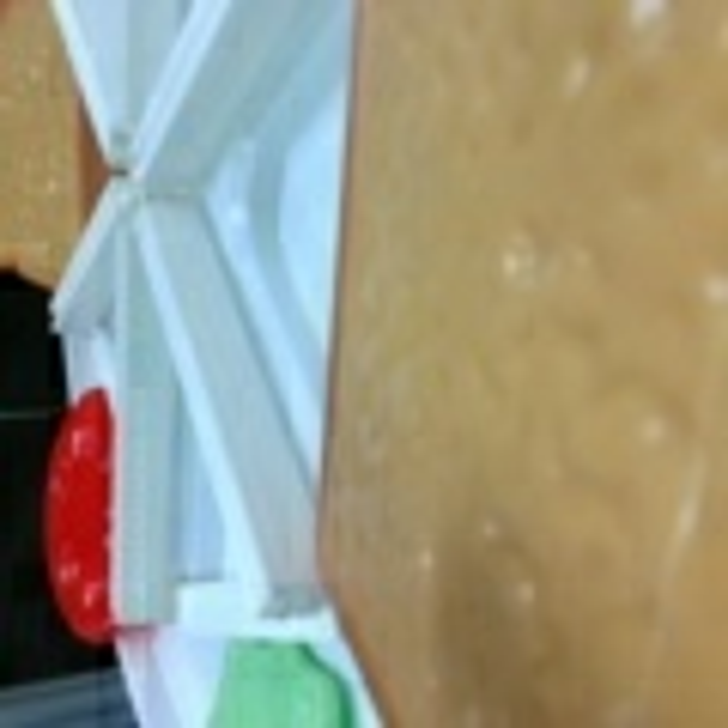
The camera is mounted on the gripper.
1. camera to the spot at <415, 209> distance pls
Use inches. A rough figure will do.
Depth: 3 inches.
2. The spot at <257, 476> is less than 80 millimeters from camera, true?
Nope.
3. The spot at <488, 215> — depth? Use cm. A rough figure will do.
Around 6 centimeters.
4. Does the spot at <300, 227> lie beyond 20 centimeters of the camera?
Nope.
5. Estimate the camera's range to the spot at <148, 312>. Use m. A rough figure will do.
Its depth is about 0.17 meters.
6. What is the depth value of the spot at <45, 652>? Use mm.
Maybe 591 millimeters.
